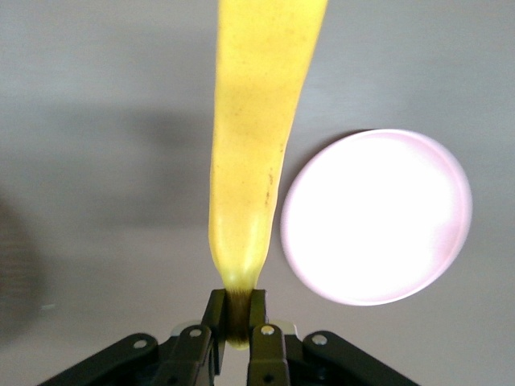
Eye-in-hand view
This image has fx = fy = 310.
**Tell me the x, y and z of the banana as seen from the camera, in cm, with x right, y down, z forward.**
(0.3, -6.4, 12.5)

